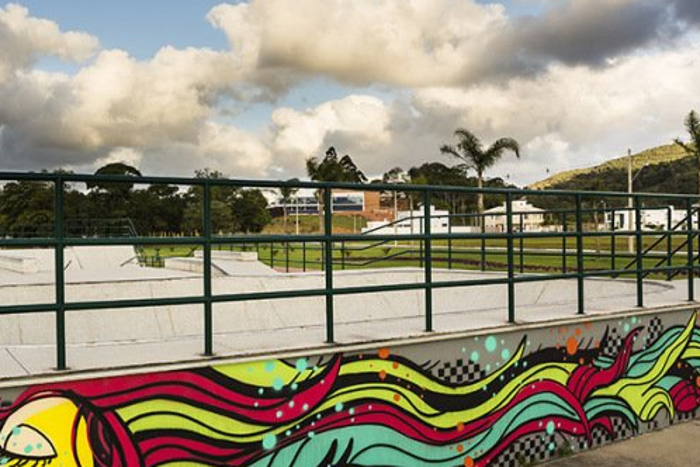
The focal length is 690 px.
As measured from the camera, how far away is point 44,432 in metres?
3.39

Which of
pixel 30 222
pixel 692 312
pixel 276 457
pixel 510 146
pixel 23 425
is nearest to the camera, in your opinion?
pixel 23 425

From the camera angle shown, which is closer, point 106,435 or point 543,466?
point 106,435

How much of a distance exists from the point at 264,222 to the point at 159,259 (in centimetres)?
5625

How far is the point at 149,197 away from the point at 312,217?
1854cm

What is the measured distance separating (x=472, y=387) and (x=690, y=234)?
11.2ft

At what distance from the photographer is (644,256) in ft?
22.7

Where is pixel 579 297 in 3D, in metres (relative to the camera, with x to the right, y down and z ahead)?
(1.98, 0.56, 6.25)

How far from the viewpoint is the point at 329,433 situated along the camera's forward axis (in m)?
4.44

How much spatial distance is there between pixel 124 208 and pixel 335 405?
67992 millimetres

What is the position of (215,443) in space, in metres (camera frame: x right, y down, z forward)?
(-0.79, 1.23, 3.94)

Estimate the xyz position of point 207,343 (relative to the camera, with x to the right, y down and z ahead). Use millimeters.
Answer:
(-876, 674, 4097)

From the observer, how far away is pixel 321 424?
4.41m

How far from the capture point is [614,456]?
5924mm

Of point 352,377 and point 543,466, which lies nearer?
point 352,377

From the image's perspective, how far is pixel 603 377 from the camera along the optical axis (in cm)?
625

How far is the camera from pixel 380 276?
13.7 metres

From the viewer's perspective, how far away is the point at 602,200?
7.52 m

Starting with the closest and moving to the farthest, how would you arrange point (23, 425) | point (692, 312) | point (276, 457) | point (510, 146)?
1. point (23, 425)
2. point (276, 457)
3. point (692, 312)
4. point (510, 146)

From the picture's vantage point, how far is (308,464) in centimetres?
433

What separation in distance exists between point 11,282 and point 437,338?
875 cm

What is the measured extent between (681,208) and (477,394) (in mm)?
3992

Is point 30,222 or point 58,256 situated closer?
point 58,256
